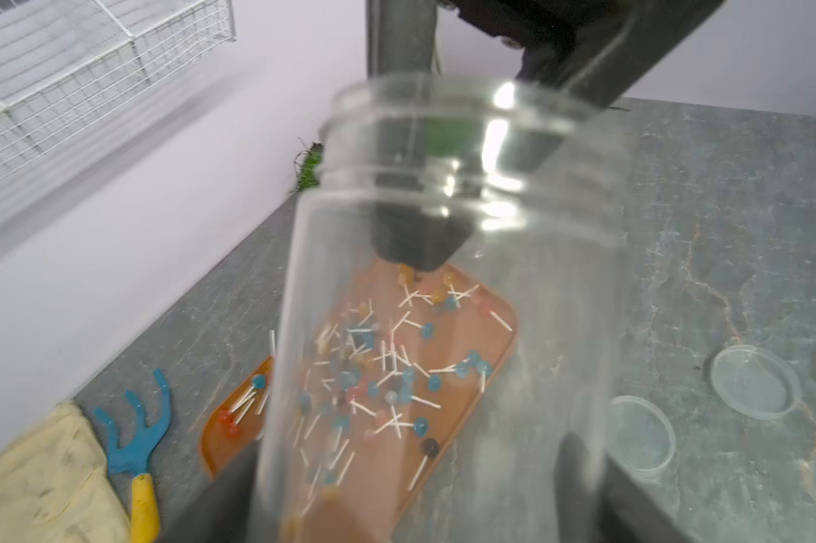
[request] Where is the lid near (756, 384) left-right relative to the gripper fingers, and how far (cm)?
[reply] Estimate: 28.1 centimeters right.
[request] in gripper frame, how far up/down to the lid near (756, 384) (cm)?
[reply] Shift 16.0 centimeters down.
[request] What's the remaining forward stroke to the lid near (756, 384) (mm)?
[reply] 176 millimeters in the pointing direction.
